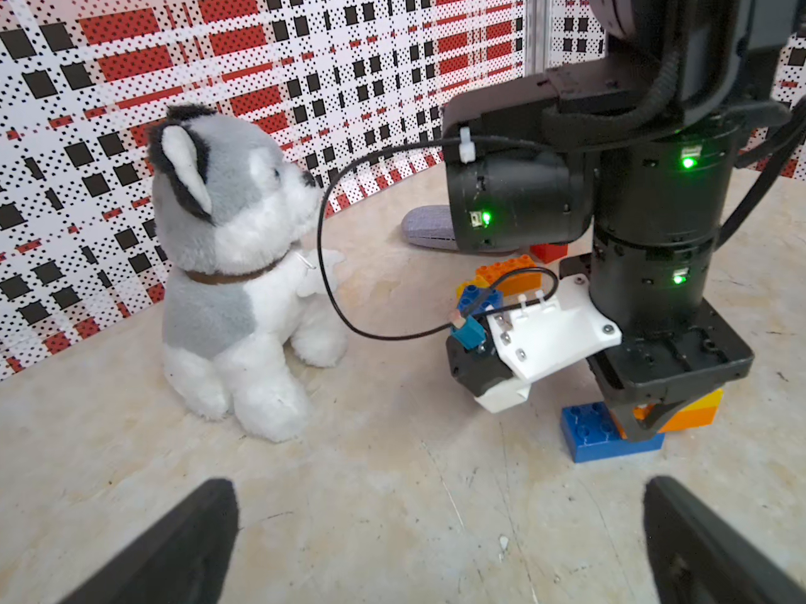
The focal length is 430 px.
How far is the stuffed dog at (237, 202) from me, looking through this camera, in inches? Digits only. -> 11.0
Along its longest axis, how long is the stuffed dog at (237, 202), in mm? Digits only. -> 223
